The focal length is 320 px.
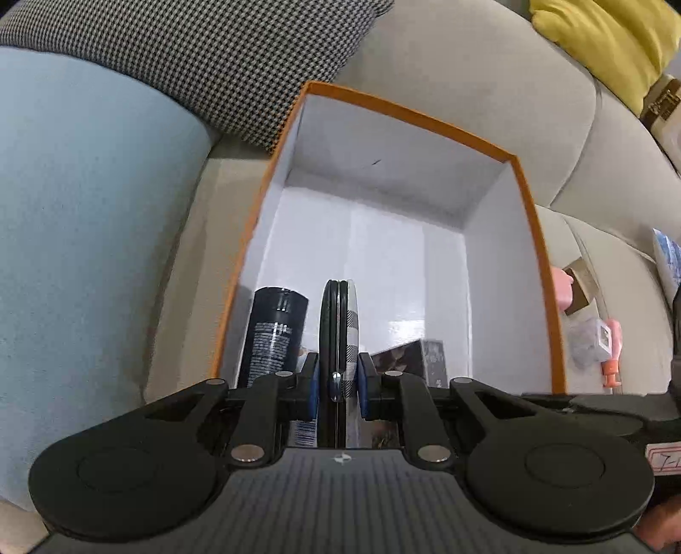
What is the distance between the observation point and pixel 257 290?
242 mm

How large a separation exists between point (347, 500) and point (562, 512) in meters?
0.04

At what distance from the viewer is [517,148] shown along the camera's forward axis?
451 mm

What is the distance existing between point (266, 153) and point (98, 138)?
0.671 feet

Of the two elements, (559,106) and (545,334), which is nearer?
(545,334)

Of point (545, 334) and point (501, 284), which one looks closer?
point (545, 334)

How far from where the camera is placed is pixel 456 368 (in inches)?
10.91

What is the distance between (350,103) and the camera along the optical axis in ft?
0.80

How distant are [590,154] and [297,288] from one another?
0.63 meters

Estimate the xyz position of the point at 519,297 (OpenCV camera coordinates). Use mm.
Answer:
(148, 9, 239)

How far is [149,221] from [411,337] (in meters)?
0.24

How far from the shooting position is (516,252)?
0.831 ft

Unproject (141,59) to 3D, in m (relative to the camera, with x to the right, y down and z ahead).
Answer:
(-0.202, -0.227, 0.208)

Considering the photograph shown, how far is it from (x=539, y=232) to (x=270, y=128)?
0.29 metres

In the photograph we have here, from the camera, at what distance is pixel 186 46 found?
8.66 inches

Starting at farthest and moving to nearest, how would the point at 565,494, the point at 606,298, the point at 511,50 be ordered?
the point at 606,298 > the point at 511,50 > the point at 565,494

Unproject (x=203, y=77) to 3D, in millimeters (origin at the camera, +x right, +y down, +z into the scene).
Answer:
(-142, -213, 251)

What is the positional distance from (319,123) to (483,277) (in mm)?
217

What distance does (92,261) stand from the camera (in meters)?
0.15

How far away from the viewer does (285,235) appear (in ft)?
0.96

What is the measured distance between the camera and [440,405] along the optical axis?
0.289 ft

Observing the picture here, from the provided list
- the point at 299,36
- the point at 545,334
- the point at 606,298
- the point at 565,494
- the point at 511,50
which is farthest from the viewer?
the point at 606,298
